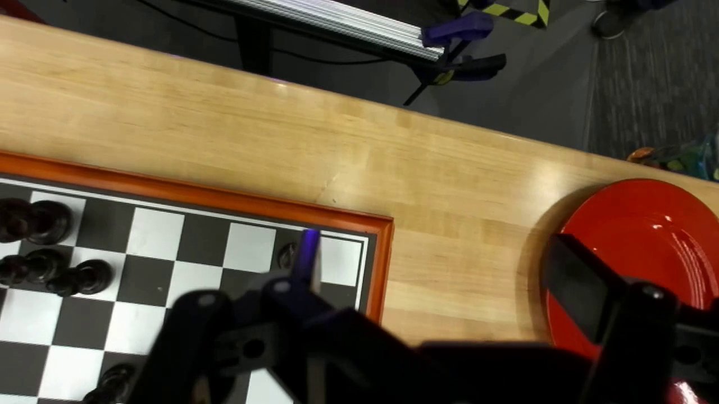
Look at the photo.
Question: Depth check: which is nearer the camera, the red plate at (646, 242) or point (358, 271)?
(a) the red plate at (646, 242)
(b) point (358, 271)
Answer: b

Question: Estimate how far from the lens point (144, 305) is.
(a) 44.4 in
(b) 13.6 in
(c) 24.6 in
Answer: b

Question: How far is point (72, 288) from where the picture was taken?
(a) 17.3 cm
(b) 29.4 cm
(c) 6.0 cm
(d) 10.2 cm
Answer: b

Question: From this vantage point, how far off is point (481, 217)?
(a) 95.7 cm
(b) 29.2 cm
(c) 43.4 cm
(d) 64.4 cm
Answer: c

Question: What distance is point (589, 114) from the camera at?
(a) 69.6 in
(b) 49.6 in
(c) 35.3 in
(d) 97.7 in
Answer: a

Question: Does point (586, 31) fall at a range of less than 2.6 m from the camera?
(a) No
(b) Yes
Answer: b

